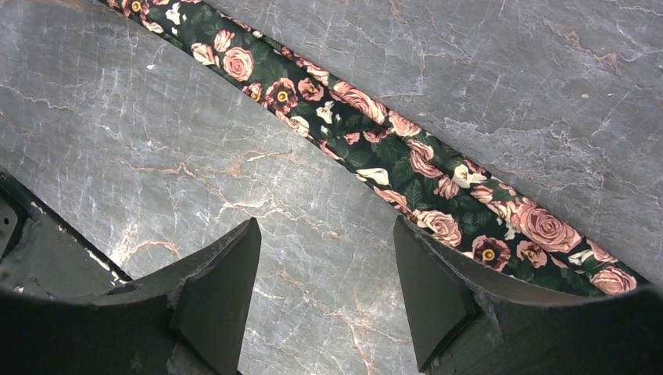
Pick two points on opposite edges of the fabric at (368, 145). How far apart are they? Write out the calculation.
Physical span ≈ 4.7 cm
Endpoints: (351, 172), (392, 110)
Span in pixels = sqrt((392 - 351)^2 + (172 - 110)^2) = 74 px
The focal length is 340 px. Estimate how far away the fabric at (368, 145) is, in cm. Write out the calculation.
Distance = focal length * physical span / span in pixels = 340 * 4.7 / 74 = 21.6 cm
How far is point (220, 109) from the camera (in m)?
0.248
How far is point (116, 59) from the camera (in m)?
0.266
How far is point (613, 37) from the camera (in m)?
0.186
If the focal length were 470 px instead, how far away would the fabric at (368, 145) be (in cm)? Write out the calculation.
Distance = focal length * physical span / span in pixels = 470 * 4.7 / 74 = 29.9 cm
